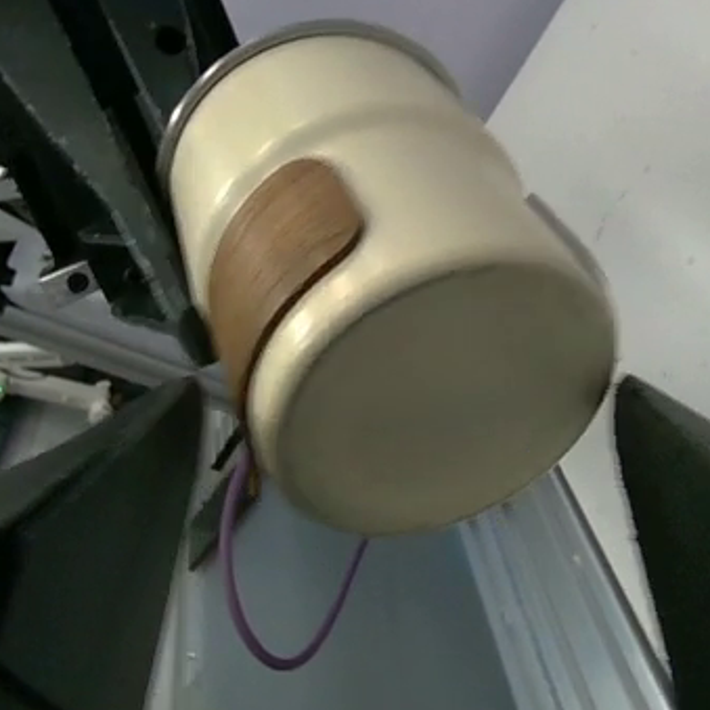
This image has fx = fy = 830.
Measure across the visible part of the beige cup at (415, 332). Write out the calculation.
Actual size ≈ 9.4 cm
Edges: (292, 30), (486, 505)
Apparent size = √((486 - 292)² + (505 - 30)²) = 513 px
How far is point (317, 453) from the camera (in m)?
0.117
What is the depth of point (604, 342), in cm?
12.6
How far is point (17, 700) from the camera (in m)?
0.071
